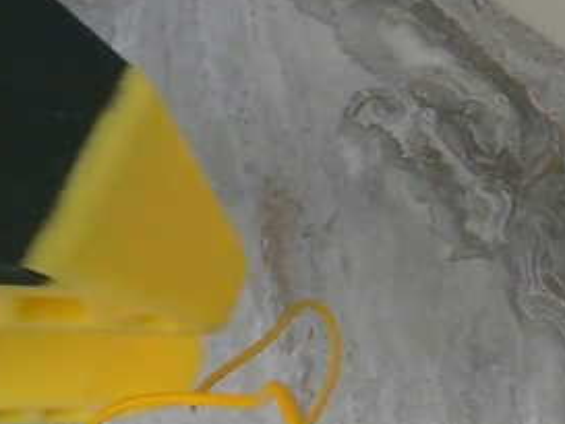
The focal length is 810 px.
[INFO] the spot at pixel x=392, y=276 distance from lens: 0.324 m
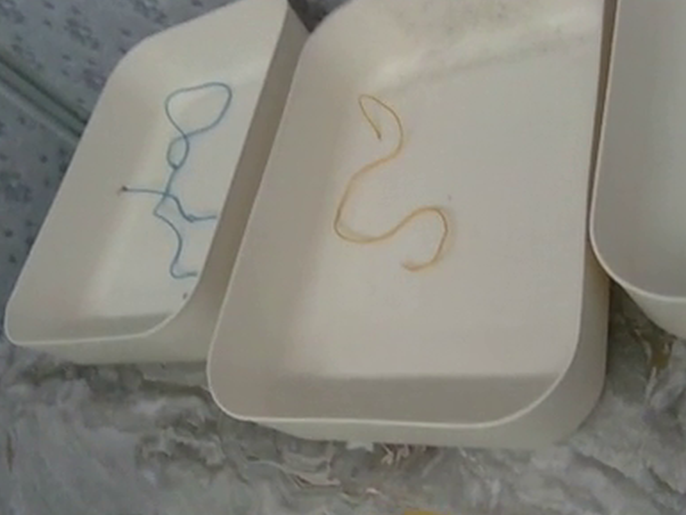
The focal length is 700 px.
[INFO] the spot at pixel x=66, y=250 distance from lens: 0.713 m
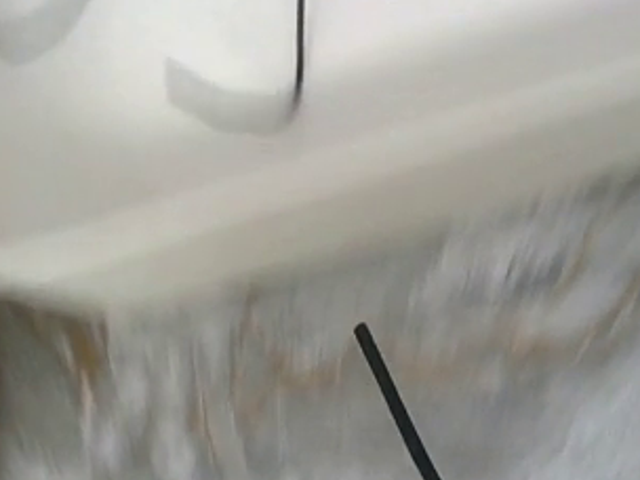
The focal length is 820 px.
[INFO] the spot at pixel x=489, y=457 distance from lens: 0.202 m
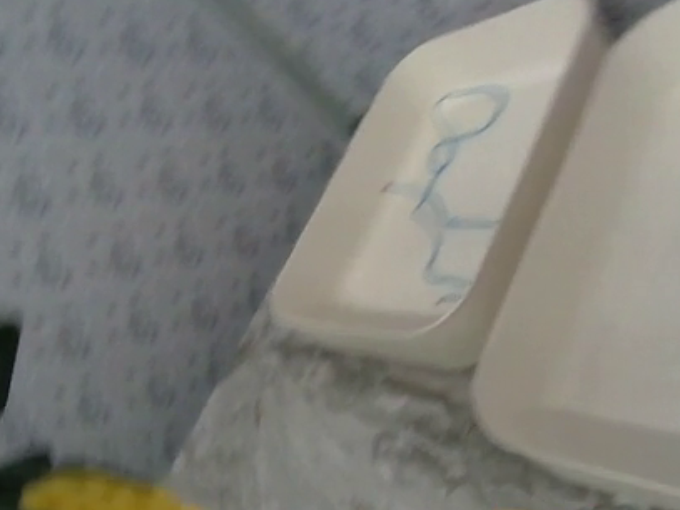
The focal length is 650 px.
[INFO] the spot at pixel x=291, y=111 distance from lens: 0.948 m
